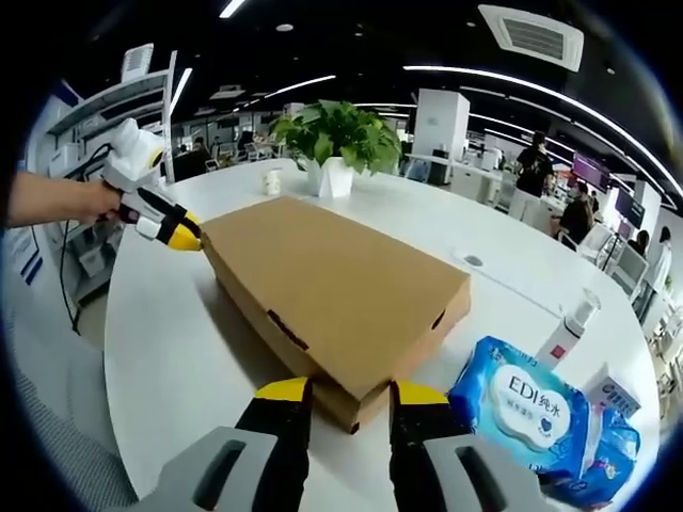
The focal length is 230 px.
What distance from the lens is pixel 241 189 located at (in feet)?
2.473

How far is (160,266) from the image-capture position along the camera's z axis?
32.0 cm

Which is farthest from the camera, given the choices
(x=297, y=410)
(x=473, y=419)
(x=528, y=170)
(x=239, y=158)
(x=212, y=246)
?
(x=239, y=158)

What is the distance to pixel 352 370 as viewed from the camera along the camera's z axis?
10.4 centimetres

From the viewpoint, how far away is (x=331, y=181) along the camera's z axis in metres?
0.614

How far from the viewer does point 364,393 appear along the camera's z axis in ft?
0.314

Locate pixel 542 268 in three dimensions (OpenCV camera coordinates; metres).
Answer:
(0.477, -0.019, 0.411)

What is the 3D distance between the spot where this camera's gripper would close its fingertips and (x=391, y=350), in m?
0.023

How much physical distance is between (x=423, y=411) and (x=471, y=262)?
38.2cm

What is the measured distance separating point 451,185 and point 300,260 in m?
3.171

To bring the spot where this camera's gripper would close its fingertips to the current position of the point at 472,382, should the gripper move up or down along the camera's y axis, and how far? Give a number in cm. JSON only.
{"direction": "down", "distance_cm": 3.1}

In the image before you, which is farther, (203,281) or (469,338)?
(203,281)

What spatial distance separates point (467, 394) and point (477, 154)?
5.788 m

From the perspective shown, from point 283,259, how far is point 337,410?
0.390 ft

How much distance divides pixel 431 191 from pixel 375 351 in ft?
2.979

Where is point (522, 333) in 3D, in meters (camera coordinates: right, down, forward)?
(0.244, 0.082, 0.245)

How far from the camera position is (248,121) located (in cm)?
495.1

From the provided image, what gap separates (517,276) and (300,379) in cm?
44.9

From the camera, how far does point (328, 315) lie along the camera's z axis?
13.1 cm

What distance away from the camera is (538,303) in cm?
30.1

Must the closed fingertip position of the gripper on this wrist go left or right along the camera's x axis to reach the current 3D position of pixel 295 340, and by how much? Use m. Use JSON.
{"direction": "left", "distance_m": 0.042}

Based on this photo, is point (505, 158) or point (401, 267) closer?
point (401, 267)

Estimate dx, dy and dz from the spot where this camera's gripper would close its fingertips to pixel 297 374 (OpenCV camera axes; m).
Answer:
(-0.047, 0.011, 0.010)

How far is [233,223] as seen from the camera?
23.2 centimetres

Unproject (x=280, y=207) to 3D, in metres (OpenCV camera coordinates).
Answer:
(-0.089, -0.086, 0.266)

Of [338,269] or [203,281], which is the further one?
[203,281]

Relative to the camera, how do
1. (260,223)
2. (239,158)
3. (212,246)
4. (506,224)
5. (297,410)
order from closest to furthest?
(297,410)
(212,246)
(260,223)
(506,224)
(239,158)
